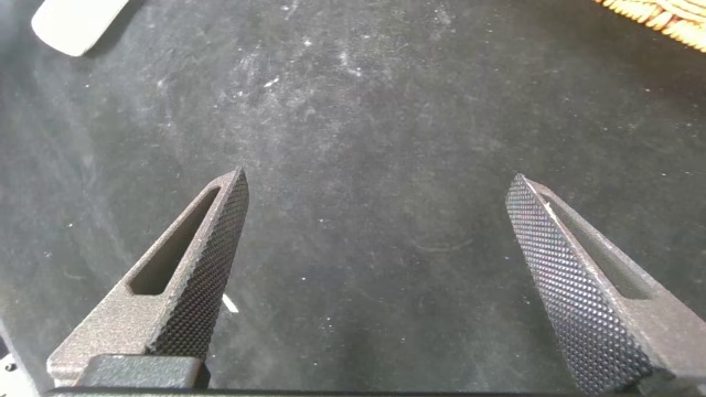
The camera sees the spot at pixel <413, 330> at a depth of 0.190 metres.
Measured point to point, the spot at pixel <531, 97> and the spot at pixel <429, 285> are 0.110 metres apart.
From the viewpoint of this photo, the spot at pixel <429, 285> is 0.189 metres away.
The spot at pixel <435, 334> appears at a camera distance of 0.186 metres.
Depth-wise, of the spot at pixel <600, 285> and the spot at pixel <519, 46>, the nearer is the spot at pixel <600, 285>.
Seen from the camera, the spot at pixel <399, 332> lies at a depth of 0.192 metres.
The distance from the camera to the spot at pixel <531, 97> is 0.182 metres.
